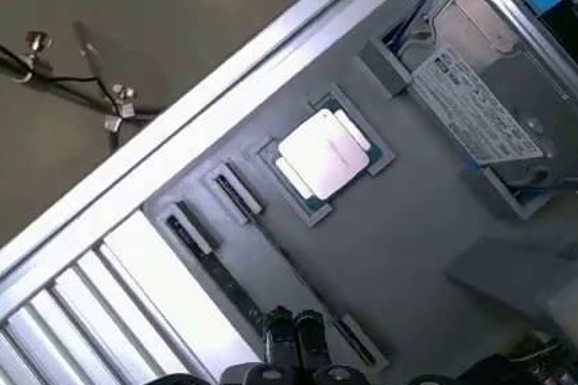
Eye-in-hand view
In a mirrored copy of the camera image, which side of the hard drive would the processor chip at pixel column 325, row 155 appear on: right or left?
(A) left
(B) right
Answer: B
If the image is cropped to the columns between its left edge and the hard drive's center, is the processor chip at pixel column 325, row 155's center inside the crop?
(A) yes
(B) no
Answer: A
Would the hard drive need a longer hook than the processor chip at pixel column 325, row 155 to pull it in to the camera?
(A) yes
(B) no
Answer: B
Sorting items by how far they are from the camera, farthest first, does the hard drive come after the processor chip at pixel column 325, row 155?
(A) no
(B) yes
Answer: B
